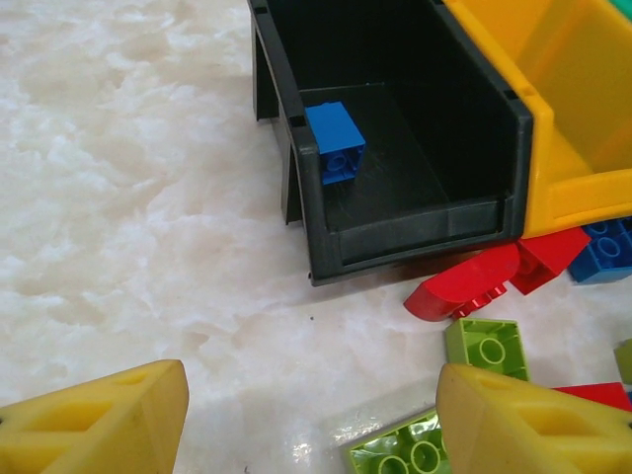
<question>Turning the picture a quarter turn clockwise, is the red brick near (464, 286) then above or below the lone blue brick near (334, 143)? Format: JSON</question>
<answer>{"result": "below"}</answer>
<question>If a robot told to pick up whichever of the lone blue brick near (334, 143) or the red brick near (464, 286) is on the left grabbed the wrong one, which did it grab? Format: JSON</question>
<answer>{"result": "the red brick"}</answer>
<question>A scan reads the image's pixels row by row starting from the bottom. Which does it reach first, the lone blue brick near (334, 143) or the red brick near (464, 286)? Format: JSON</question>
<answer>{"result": "the red brick"}</answer>
